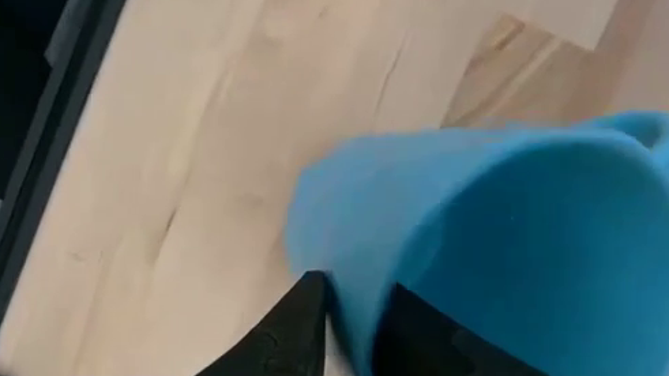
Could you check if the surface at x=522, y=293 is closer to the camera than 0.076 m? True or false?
False
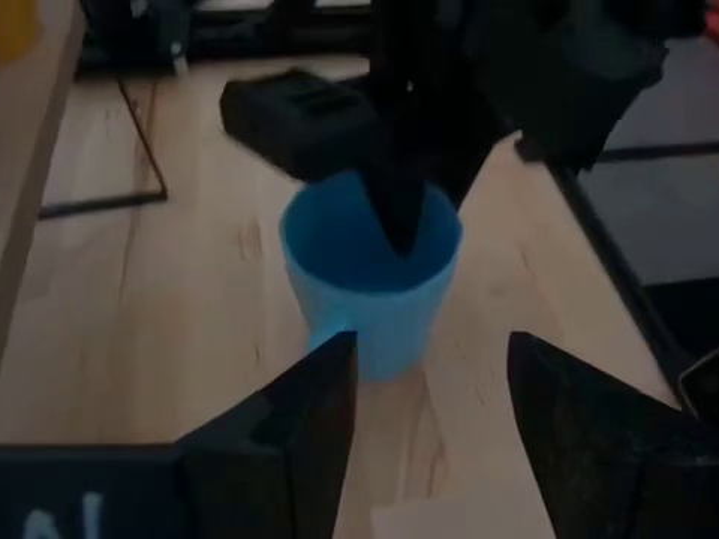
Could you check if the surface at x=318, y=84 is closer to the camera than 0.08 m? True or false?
False
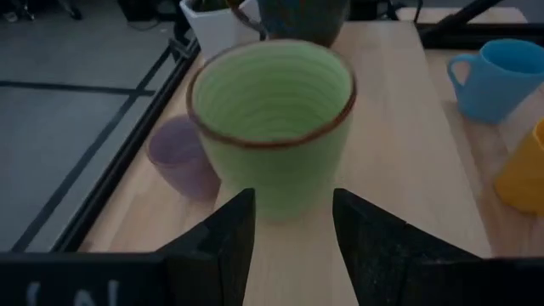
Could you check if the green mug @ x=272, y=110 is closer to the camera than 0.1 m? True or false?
False
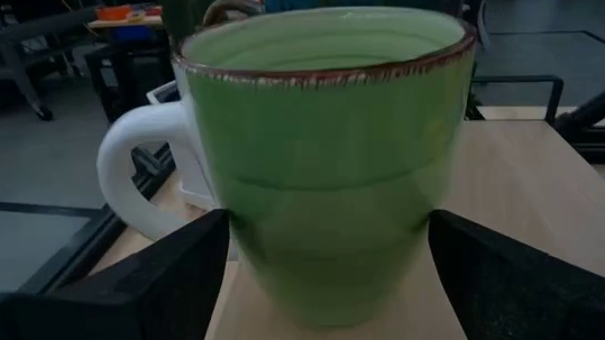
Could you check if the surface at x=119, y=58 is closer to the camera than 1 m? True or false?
False
